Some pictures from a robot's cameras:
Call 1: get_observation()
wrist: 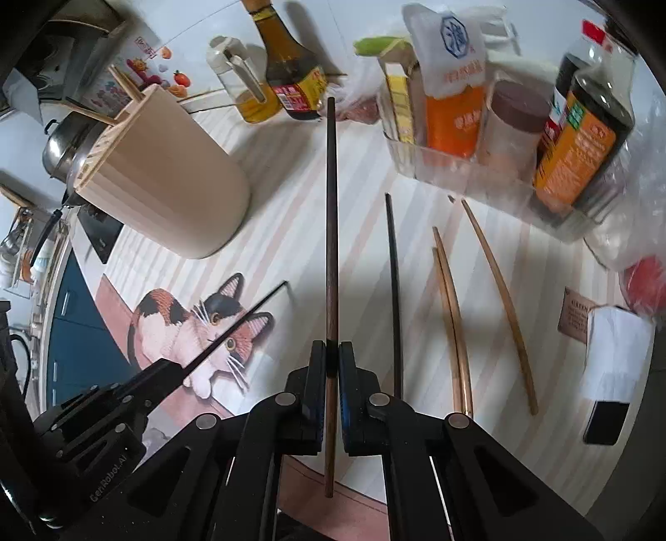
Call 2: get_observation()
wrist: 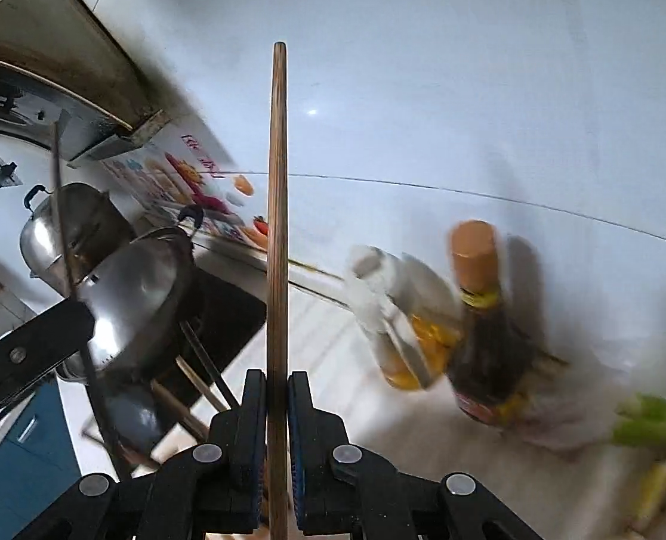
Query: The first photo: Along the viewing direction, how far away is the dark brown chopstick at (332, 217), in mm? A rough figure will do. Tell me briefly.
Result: Looks like 122 mm.
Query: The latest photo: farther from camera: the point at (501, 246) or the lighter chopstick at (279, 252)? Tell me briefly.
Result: The point at (501, 246) lies farther out.
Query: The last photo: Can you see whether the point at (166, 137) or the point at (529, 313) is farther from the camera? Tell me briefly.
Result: The point at (166, 137) is deeper.
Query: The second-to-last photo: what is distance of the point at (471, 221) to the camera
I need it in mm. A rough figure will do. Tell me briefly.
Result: Its depth is about 237 mm.
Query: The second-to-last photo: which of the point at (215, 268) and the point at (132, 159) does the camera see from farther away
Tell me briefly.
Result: The point at (215, 268) is farther.
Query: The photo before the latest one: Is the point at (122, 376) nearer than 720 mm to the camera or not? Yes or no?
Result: Yes
